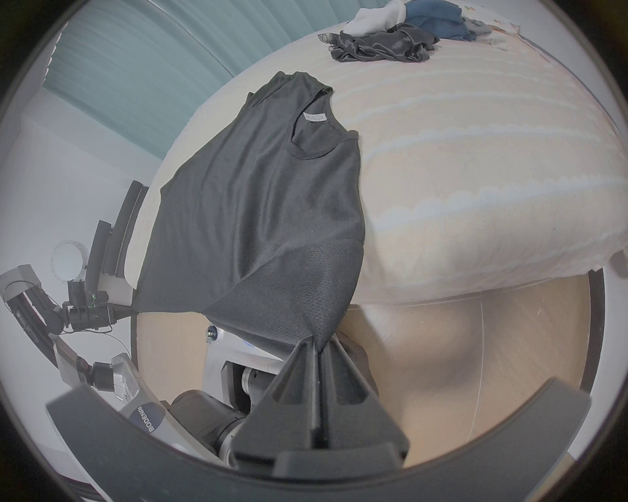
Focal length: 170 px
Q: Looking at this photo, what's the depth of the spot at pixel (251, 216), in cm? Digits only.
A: 22
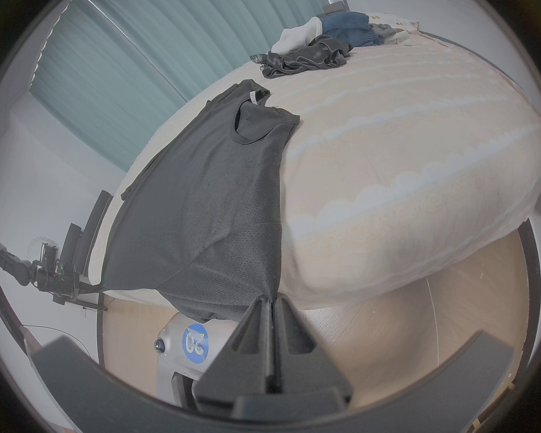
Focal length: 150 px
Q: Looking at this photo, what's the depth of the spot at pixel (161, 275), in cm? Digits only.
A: 16
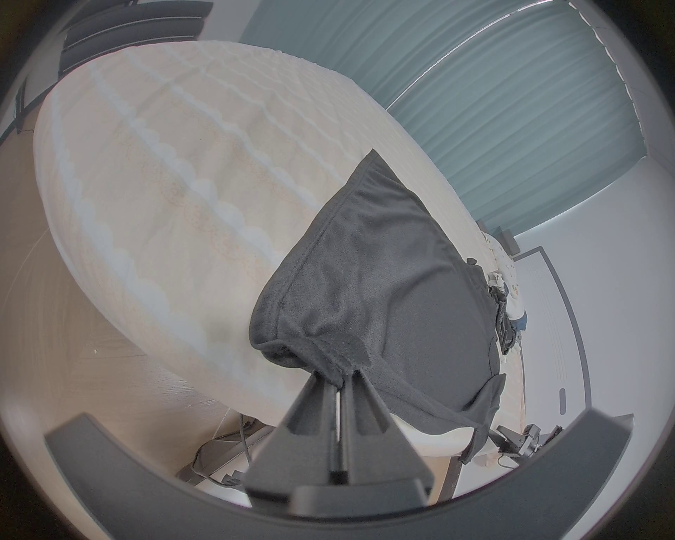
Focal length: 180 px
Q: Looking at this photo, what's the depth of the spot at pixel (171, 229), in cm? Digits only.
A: 9
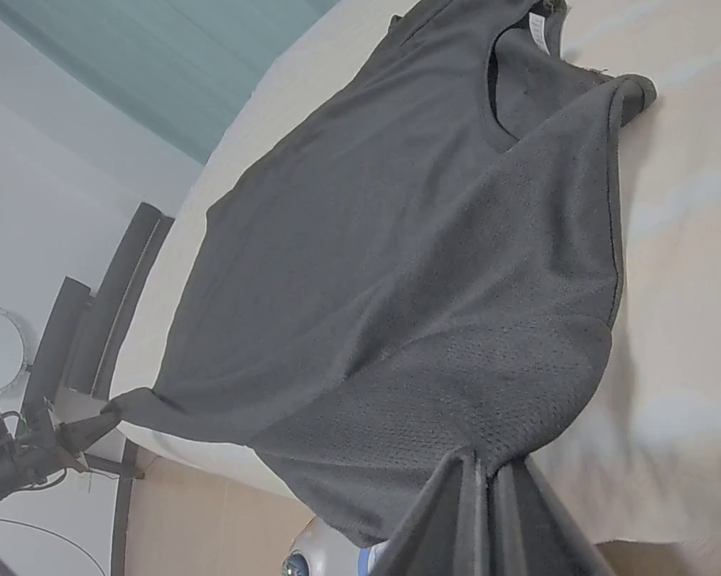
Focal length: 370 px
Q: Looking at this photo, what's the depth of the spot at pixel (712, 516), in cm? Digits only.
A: 7
